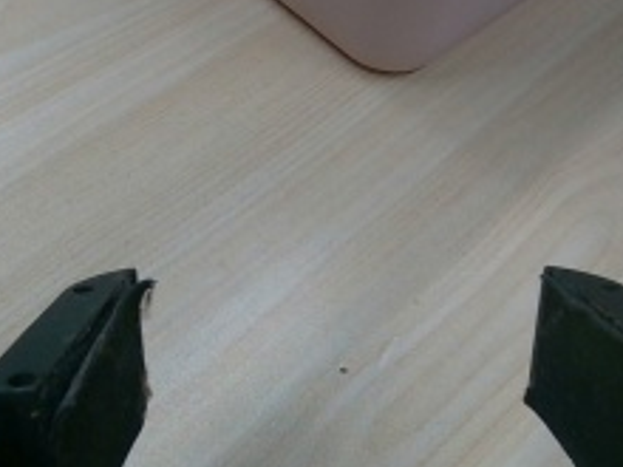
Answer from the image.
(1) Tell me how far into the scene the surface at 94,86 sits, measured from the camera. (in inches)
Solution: 7.8 in
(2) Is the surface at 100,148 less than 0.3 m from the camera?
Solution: yep
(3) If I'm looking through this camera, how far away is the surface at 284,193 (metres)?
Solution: 0.182 m
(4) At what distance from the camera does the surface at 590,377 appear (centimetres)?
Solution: 8.4 cm
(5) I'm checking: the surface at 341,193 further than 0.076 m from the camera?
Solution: yep
